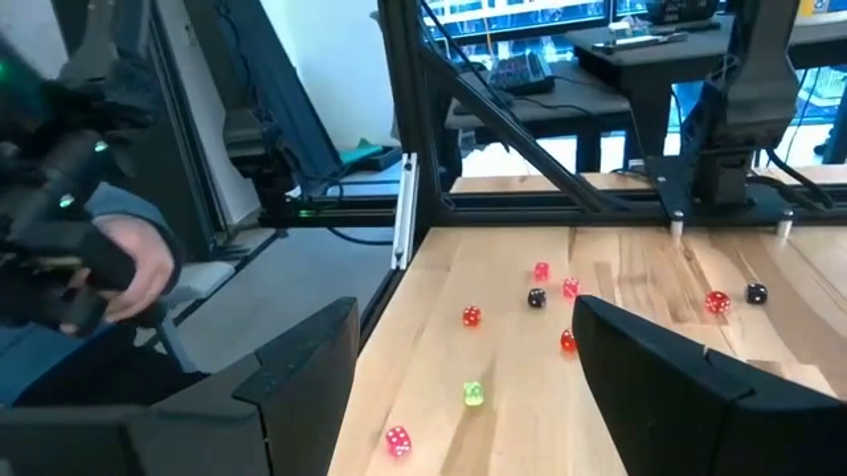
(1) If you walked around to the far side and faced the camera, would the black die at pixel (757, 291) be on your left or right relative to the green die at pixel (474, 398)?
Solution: left
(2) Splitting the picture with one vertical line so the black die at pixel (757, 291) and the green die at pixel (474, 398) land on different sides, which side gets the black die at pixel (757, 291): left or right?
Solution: right
